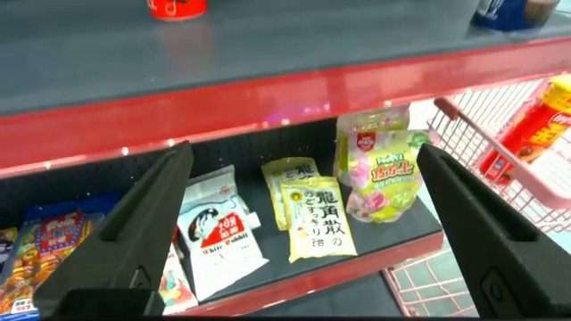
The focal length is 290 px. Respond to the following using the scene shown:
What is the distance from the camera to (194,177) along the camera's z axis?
25.49 inches

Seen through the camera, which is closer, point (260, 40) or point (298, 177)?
point (260, 40)

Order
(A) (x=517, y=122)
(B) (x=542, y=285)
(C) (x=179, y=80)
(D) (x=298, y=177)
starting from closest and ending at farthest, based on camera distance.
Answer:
(B) (x=542, y=285) < (C) (x=179, y=80) < (A) (x=517, y=122) < (D) (x=298, y=177)

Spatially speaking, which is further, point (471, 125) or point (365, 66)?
point (471, 125)

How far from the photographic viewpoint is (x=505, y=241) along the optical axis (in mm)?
78

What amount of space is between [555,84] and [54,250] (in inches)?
35.67

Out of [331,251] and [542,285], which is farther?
[331,251]

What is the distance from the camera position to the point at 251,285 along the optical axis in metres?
0.531

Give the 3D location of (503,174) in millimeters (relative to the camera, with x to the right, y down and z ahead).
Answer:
(422, 16, 562)

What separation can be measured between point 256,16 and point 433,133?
1.268ft

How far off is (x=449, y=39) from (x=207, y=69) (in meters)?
0.233

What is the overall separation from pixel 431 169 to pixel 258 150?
587 mm

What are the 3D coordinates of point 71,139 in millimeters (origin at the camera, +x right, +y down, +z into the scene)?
(-156, -19, 213)

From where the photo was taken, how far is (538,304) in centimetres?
6.7

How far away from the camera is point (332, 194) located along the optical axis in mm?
649

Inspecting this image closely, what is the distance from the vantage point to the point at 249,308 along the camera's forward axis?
0.541 meters

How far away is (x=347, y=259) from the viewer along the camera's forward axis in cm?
56.9

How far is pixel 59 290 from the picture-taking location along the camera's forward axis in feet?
0.211

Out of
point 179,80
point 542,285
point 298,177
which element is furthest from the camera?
point 298,177

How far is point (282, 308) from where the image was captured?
0.877 meters

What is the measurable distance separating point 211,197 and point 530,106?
61.0 cm

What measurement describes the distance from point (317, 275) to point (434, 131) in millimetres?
348

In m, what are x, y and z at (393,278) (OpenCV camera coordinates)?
(0.343, 0.358, 0.927)
